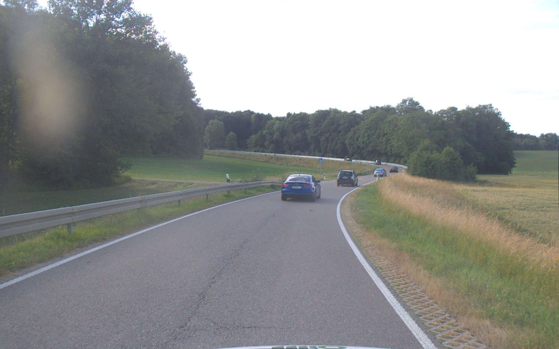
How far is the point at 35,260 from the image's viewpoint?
7.31 m

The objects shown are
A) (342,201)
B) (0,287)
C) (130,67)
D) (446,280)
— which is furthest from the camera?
(130,67)

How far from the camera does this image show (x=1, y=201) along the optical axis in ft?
117

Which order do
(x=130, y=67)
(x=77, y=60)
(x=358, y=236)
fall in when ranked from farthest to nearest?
(x=130, y=67) → (x=77, y=60) → (x=358, y=236)

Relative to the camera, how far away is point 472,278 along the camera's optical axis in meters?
6.62

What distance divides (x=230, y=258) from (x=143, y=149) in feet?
131

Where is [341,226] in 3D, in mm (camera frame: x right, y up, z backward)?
(1676, -1542, -13811)

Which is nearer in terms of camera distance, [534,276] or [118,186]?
[534,276]

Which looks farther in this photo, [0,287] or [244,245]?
[244,245]

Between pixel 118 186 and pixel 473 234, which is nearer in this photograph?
pixel 473 234

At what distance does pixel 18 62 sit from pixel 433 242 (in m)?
42.6

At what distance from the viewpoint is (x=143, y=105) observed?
4589 cm

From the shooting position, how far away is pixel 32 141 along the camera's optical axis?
4240 centimetres

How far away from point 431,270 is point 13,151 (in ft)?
149

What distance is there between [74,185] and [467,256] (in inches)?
1617

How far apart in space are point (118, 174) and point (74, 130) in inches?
221

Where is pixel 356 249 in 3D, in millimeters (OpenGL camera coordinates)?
(1479, -1530, -9630)

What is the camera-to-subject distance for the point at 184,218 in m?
14.3

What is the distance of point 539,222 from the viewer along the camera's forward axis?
101 ft

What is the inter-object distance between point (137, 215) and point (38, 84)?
37.2 m

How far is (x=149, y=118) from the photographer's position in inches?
1917

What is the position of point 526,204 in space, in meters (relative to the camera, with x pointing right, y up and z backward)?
(21.41, -2.79, -41.56)

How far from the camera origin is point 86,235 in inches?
383
